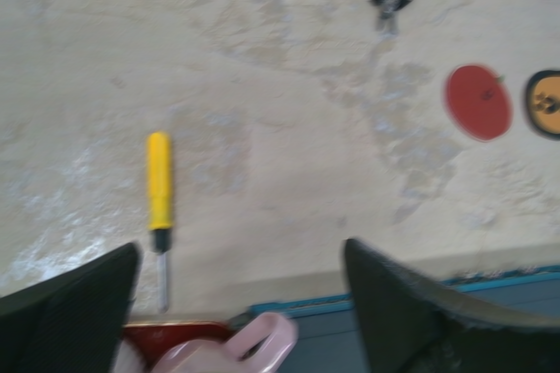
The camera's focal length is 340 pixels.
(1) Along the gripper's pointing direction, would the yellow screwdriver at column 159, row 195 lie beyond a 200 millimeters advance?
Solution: No
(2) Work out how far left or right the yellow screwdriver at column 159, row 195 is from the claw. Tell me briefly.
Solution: Best guess: 75 millimeters to the left.
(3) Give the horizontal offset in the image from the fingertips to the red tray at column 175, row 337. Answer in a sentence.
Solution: It comes to 59 millimeters to the left.
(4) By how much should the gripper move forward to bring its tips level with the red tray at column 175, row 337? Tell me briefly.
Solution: Looks like 8 millimeters.
